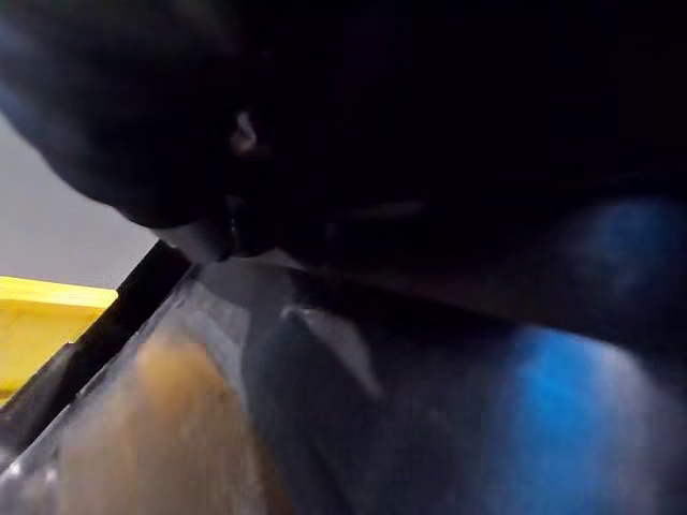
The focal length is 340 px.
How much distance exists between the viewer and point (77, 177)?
6.6 centimetres

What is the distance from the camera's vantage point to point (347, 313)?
103mm

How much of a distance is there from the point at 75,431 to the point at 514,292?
0.718ft

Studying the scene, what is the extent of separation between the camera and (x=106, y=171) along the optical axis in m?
0.060

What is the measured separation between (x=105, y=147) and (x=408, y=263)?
0.069m

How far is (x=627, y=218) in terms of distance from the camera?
62mm

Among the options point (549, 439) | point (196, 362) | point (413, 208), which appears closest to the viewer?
point (549, 439)

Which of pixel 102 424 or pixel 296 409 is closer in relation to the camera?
pixel 296 409

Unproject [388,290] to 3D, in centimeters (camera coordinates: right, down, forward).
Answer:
(1.7, 0.5, 9.4)

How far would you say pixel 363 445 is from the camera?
0.267ft

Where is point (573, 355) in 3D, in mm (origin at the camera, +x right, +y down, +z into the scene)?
(46, 15, 64)

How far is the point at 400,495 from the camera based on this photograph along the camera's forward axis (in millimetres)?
78

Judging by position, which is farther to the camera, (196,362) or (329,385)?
(196,362)

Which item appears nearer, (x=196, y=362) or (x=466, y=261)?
(x=466, y=261)

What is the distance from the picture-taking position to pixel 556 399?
63 millimetres

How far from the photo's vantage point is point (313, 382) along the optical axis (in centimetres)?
9.9

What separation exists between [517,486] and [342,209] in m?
0.073

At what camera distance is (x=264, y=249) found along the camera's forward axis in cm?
11.5

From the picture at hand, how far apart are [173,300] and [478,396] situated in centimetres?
15.7

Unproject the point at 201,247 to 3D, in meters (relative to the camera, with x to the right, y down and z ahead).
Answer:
(-0.036, -0.008, 0.097)

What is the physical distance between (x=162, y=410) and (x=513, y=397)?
0.140 meters

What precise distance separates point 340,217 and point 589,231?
0.189 feet

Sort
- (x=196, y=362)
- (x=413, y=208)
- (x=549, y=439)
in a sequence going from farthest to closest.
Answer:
(x=196, y=362) > (x=413, y=208) > (x=549, y=439)
